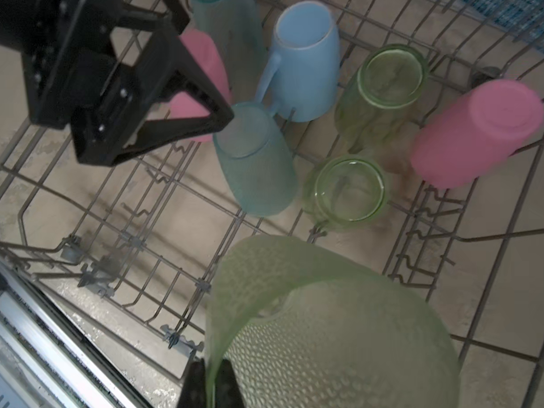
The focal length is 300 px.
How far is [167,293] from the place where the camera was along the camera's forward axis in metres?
0.367

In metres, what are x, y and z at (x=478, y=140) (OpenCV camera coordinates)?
(0.185, -0.055, 0.331)

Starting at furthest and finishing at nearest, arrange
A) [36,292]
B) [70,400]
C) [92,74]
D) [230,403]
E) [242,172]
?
[36,292] → [70,400] → [242,172] → [92,74] → [230,403]

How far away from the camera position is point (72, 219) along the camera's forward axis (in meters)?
0.369

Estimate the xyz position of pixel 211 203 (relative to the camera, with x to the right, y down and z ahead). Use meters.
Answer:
(-0.086, -0.001, 0.404)

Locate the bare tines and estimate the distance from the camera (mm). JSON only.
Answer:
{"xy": [156, 206], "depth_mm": 375}

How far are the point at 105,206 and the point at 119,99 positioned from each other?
316mm

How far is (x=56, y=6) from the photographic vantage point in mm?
101

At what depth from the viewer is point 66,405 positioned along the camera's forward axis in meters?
0.327

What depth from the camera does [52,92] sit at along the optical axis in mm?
107

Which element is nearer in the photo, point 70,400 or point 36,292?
point 70,400

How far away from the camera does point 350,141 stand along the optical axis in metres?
0.402

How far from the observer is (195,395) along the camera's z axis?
74 millimetres

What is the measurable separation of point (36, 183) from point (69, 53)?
374 millimetres

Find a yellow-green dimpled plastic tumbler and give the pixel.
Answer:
[341, 364]

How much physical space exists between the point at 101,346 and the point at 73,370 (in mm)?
45

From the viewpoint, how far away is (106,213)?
37.9 cm

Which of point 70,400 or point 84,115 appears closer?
point 84,115

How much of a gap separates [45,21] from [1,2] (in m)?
0.015
